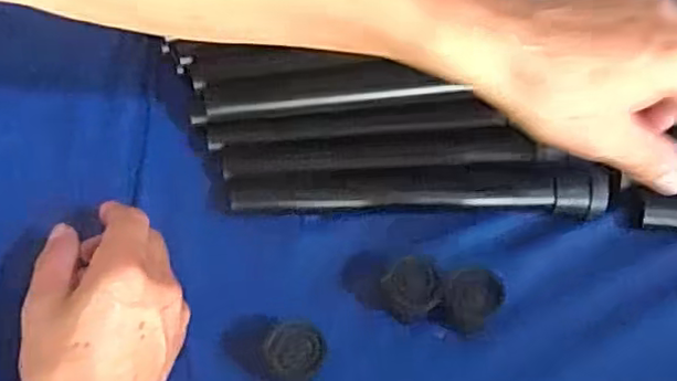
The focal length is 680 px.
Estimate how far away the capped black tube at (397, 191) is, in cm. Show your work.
Edge pixels: (224, 191), (616, 191)
Physical size: about 26.4 cm
Apparent size = 616 - 224 = 392 px
Distance = focal length * physical size / apparent size = 680 * 26.4 / 392 = 45.8 cm
